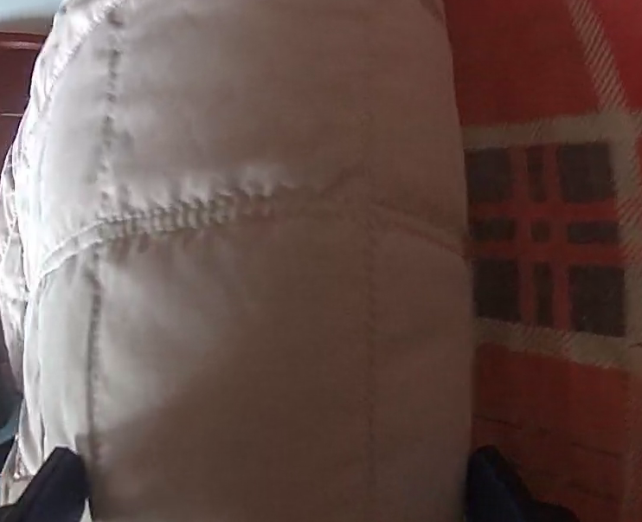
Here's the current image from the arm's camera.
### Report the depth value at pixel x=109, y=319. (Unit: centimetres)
approx. 10.6 centimetres

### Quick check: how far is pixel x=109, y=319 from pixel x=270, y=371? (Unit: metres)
approx. 0.039 metres

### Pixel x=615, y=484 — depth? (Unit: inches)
approx. 3.9 inches

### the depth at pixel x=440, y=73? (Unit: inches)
approx. 4.9 inches

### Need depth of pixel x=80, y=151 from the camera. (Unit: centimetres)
approx. 12.2 centimetres

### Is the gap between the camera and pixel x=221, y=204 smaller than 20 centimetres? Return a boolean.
true

